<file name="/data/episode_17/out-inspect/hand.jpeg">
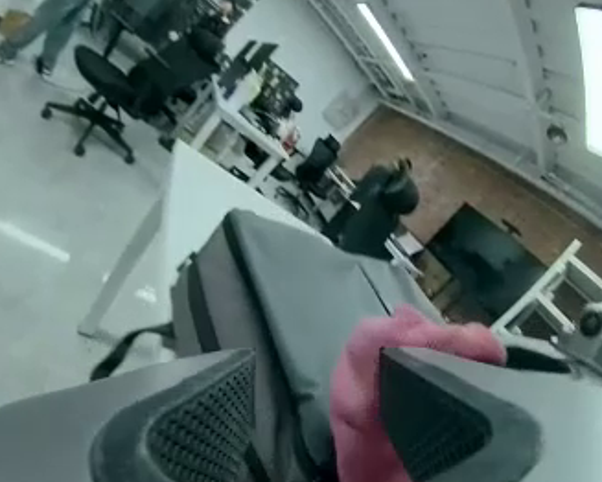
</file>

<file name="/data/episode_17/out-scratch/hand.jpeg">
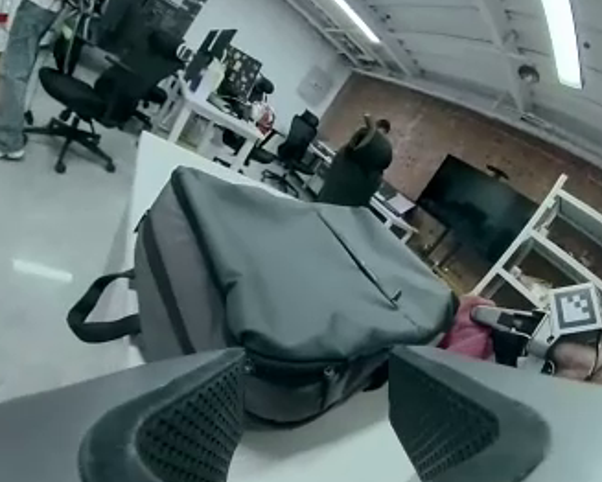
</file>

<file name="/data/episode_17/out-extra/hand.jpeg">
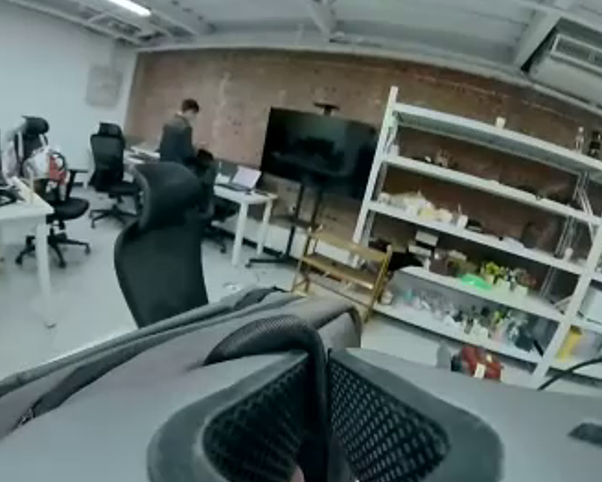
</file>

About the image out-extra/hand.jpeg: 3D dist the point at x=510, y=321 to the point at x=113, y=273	3.6 m.
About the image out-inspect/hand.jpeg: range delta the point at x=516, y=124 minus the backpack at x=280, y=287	2.5 m.
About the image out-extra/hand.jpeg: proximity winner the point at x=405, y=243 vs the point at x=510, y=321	The point at x=510, y=321.
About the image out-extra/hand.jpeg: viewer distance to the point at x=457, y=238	2.6 m.
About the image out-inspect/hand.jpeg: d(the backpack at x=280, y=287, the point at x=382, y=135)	5.3 m.
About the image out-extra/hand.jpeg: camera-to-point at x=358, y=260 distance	2.7 m.
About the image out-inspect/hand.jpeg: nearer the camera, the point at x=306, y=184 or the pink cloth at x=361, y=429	The pink cloth at x=361, y=429.
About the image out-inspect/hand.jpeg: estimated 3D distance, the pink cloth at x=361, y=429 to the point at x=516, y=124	4.0 m.
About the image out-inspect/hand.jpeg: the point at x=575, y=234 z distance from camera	2.2 m.
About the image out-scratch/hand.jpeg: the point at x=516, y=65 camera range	2.0 m.
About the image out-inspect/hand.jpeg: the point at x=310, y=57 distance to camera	4.4 m.
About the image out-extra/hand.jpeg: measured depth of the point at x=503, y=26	1.7 m.
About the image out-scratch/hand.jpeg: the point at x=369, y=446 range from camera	0.3 m.
